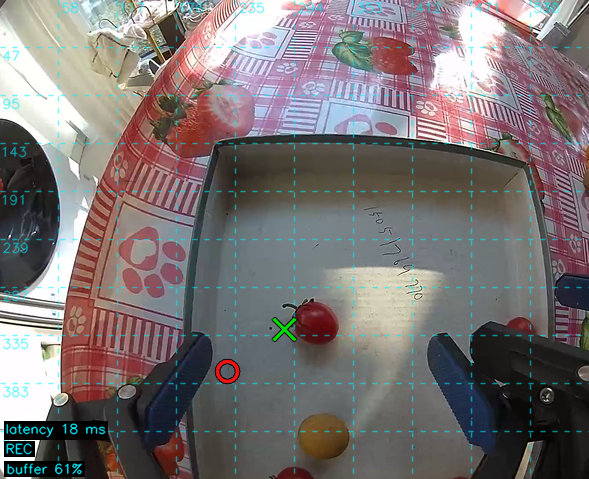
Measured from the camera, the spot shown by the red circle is 14.6cm away.
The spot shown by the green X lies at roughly 14.9cm from the camera.
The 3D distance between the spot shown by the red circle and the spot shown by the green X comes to 4.4cm.
